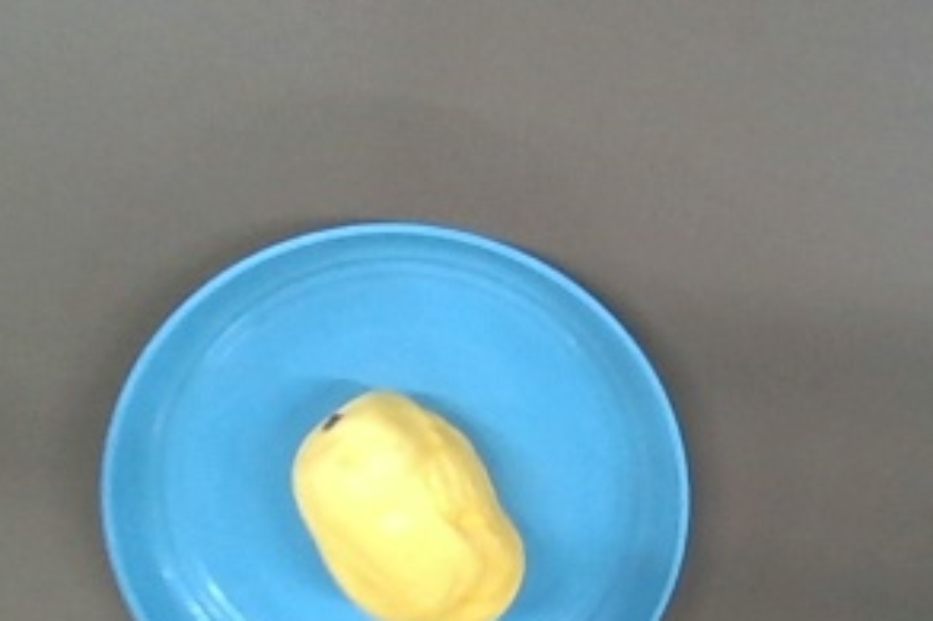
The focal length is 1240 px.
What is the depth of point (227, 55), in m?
0.394
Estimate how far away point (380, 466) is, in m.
0.384
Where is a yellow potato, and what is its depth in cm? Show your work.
Position in the image: (393, 492)
Edges: (325, 563), (488, 477)
Size in pixels = √((488 - 325)² + (563 - 477)²) = 184 px
Real size ≈ 5.9 cm
Depth = focal length · real size / size in pixels = 1240 · 5.9 / 184 = 39.8 cm
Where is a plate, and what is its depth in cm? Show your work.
Position in the image: (444, 316)
Edges: (103, 495), (689, 495)
Size in pixels = 689 - 103 = 586 px
Real size ≈ 19.8 cm
Depth = focal length · real size / size in pixels = 1240 · 19.8 / 586 = 41.9 cm
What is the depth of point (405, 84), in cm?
39.8
